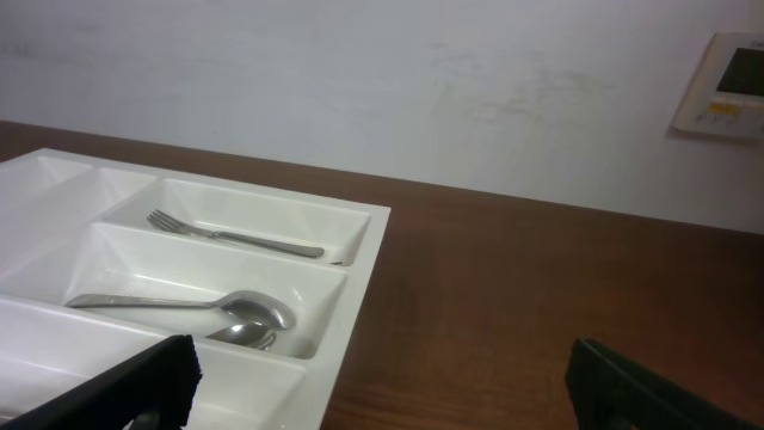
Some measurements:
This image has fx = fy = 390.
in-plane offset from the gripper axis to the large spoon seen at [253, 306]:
Left by 0.108 meters, then down by 0.139 meters.
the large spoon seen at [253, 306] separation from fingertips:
0.264 meters.
